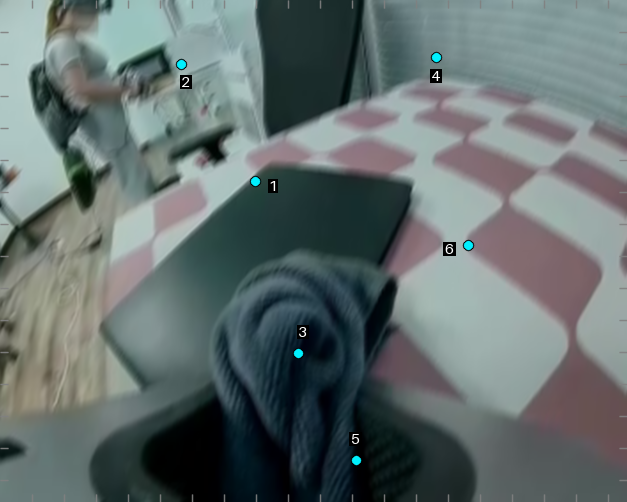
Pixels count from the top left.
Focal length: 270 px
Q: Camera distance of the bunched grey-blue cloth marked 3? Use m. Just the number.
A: 0.062
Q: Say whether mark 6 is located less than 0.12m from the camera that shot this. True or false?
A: False.
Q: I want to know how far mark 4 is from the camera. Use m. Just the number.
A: 0.453
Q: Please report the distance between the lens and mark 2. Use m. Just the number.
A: 1.214
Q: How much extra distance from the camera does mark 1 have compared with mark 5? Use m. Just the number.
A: 0.181
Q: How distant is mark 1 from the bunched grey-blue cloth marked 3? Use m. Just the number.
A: 0.212
